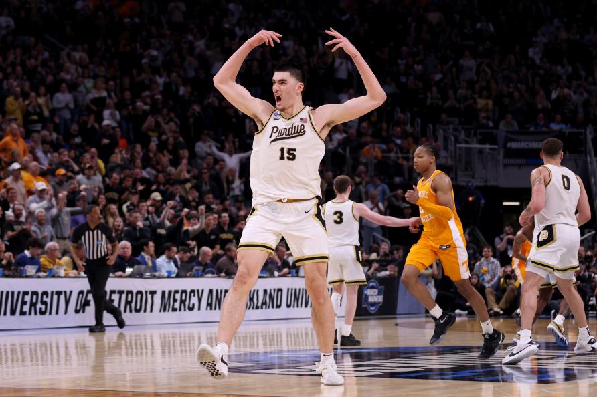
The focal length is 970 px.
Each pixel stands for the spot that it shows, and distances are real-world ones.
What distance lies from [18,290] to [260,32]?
10.1m

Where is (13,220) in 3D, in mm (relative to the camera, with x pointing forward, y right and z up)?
(17435, -5132, -403)

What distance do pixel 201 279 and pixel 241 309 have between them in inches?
456

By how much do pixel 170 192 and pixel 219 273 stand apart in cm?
237

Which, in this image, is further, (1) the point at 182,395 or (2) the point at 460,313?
(2) the point at 460,313

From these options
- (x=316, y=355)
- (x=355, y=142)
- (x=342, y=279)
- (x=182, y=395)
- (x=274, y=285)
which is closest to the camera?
(x=182, y=395)

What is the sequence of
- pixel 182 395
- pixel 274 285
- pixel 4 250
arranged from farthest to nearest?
pixel 274 285
pixel 4 250
pixel 182 395

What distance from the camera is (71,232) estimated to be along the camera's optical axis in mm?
18598

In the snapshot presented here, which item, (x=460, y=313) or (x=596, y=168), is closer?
(x=460, y=313)

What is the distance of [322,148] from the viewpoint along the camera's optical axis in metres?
7.87

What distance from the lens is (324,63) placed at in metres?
28.4

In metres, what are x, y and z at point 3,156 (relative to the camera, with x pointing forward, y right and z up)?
(19.43, -5.92, 0.85)

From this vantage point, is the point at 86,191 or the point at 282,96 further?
the point at 86,191

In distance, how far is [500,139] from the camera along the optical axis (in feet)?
86.8

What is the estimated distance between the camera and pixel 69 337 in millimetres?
14649

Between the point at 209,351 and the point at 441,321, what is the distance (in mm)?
4707

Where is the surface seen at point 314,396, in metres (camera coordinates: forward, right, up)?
(6.97, 0.11, -1.42)

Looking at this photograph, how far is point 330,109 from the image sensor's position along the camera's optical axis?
787cm

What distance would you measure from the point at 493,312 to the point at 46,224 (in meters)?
9.78

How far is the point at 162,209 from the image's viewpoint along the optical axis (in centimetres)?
2058

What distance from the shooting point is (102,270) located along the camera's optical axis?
638 inches

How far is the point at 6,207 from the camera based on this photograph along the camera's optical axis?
703 inches

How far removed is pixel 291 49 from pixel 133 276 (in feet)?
39.7
